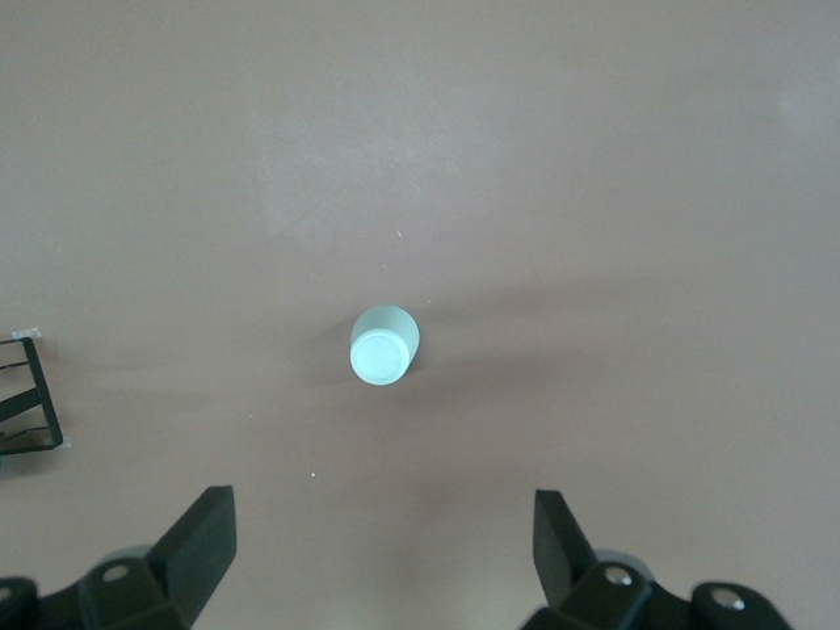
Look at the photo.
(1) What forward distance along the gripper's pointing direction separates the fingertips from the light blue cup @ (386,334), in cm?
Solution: Close to 32.2 cm.
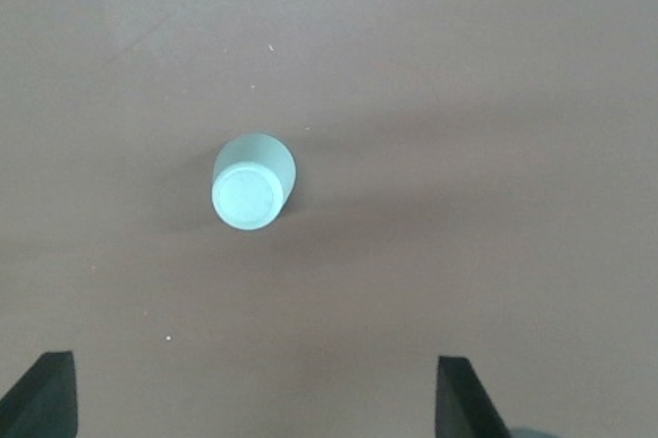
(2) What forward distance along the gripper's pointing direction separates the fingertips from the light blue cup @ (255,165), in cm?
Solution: Close to 32.5 cm.
